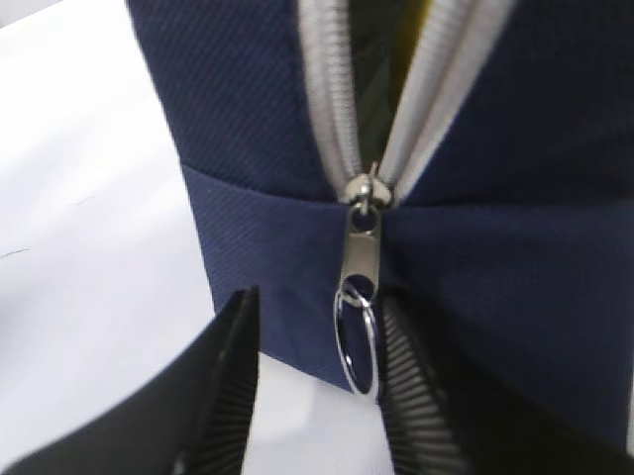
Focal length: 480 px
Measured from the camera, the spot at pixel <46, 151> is 34 cm away.
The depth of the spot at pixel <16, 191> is 31 cm.
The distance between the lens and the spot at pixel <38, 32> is 57 cm.
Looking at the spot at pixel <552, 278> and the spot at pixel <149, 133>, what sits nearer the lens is the spot at pixel <552, 278>.
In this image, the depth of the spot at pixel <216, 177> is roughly 11 cm.
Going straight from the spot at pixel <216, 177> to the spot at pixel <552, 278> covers 8 cm.
